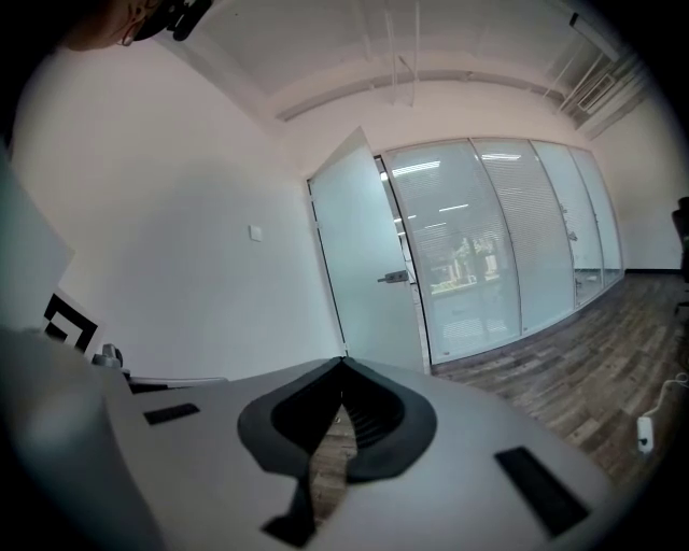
distance camera pixel [313, 203]
1) 0.44 metres
2) 3.60 metres
3) 1.78 metres
4) 0.88 metres
Answer:
3
distance camera the dark lever handle at [393, 279]
1) 0.67 metres
2) 1.17 metres
3) 0.38 metres
Answer:
2
distance camera pixel [452, 243]
1) 0.67 metres
2) 1.43 metres
3) 3.07 metres
4) 6.61 metres
Answer:
2
